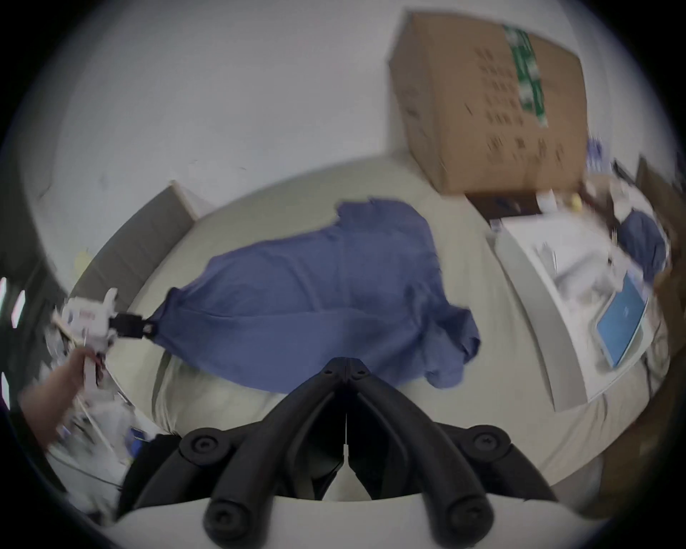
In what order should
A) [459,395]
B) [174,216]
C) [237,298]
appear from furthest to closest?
[174,216] > [237,298] > [459,395]

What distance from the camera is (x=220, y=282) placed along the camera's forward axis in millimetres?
448

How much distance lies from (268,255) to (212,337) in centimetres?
22.3

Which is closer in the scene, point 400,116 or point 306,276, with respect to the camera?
point 306,276

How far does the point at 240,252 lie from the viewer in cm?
52.0

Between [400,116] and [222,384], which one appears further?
[400,116]

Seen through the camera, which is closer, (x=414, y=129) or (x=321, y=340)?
(x=321, y=340)

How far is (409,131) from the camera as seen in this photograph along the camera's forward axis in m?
0.683

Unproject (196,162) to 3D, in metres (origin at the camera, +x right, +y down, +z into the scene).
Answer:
(-0.945, -0.728, 0.960)

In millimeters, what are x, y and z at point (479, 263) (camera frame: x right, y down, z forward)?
(222, -19, 282)

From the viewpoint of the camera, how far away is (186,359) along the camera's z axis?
300 mm

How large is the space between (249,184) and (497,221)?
1260mm

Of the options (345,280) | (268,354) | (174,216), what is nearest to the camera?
(268,354)

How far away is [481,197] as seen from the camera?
407mm

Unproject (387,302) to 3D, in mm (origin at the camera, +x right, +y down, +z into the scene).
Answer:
(63, 40, 282)

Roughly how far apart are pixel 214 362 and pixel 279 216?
0.491 meters

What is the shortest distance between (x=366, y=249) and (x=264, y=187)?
0.961 m

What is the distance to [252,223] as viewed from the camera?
2.228 ft

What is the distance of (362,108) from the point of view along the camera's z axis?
754 millimetres

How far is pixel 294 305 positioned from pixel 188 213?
56.86 inches

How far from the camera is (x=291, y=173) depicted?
103.8 centimetres

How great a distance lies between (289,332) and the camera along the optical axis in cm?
29.3

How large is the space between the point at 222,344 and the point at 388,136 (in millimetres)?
1068
